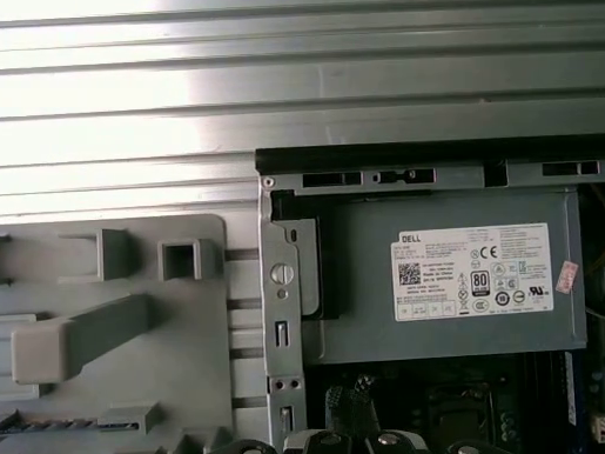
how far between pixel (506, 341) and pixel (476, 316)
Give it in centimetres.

approx. 1.9 cm

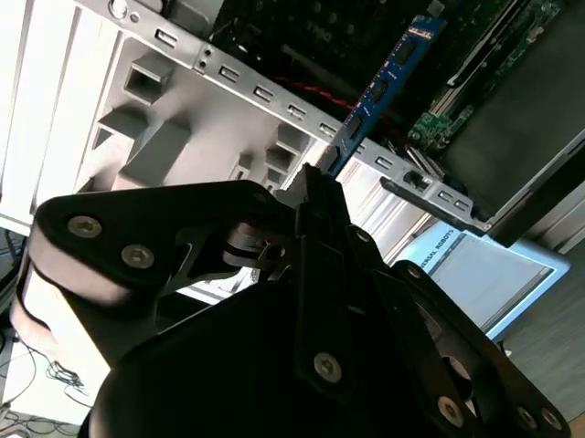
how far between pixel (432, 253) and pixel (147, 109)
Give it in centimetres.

approx. 37.0 cm

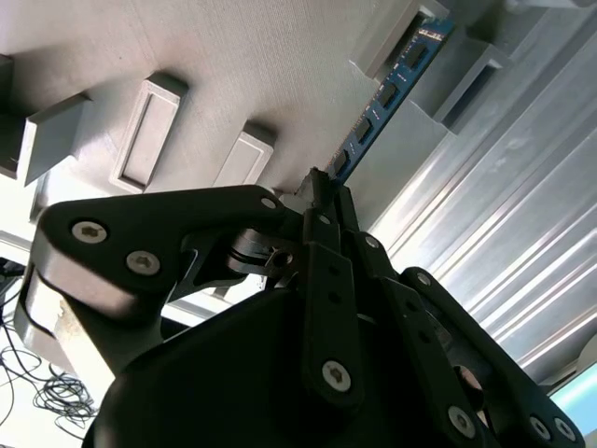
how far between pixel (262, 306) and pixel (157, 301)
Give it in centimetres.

approx. 2.3 cm

